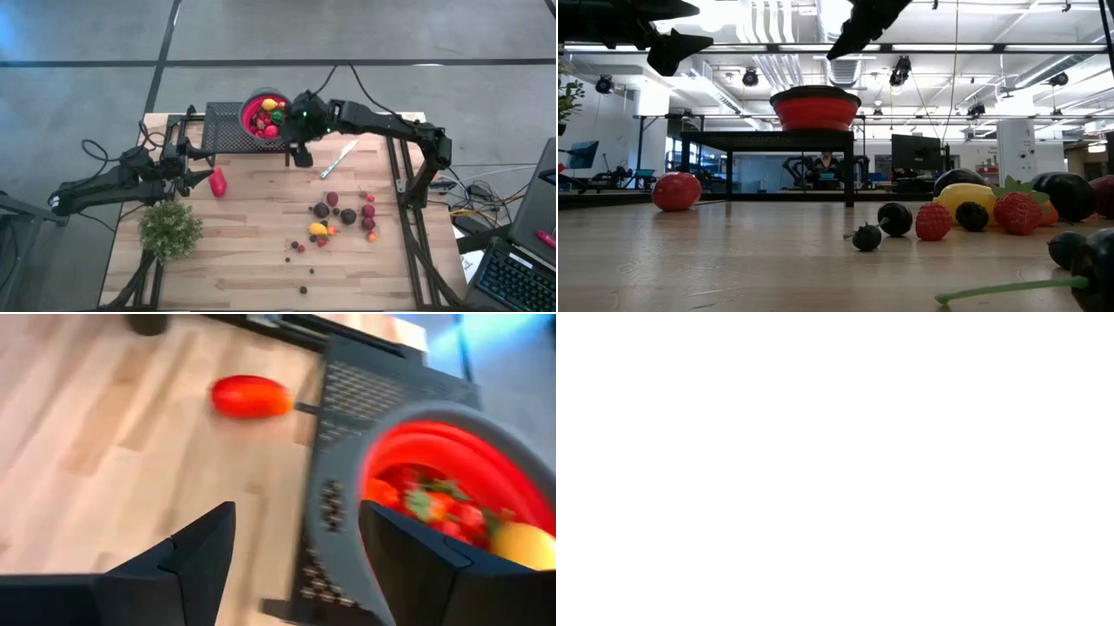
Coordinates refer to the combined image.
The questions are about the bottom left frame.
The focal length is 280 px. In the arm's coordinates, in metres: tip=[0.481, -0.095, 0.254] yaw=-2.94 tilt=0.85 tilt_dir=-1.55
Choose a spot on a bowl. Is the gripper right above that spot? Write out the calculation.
Bowl: at (434, 461)
Spot straight below the gripper: (241, 580)
Error right in the picture ≈ 0.151 m
Error up in the picture ≈ 0.086 m
Picture right, in the arm's axes = (cos(yaw), sin(yaw)) = (cos(-2.94), sin(-2.94)) = (-0.980, -0.200)
Picture up, in the arm's axes = (-sin(yaw), cos(yaw)) = (0.200, -0.980)
Move = error right × picture right + error up × picture up = 0.151 × (-0.980, -0.200) + 0.086 × (0.200, -0.980) = (-0.131, -0.114) m
New position = tip + move = (0.481, -0.095) + (-0.131, -0.114) = (0.350, -0.209) m
Distance to move = √((-0.131)² + (-0.114)²) = 0.174 m
Lined up (within 0.02 m)? 0.174 ≥ 0.02, so no
